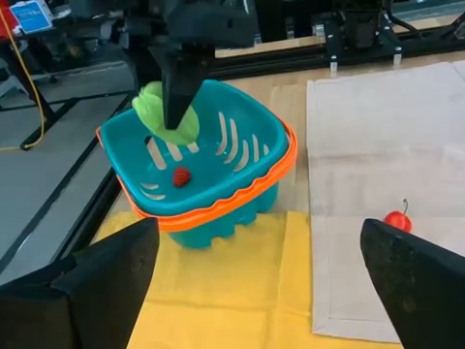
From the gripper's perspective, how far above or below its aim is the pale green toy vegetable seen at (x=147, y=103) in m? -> up by 0.020
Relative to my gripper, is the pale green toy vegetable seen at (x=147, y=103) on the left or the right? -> left
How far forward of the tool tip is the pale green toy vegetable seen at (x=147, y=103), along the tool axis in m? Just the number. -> 0.207
